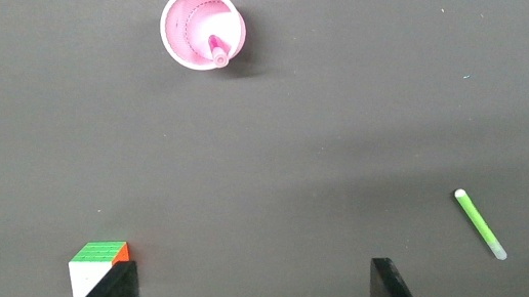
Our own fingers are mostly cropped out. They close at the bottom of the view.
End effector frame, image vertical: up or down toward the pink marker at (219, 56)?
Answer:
up
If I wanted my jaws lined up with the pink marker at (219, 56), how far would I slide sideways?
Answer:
left: 6.1 centimetres
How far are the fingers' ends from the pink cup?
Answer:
43.4 centimetres
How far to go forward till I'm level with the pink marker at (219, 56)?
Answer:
31.1 centimetres
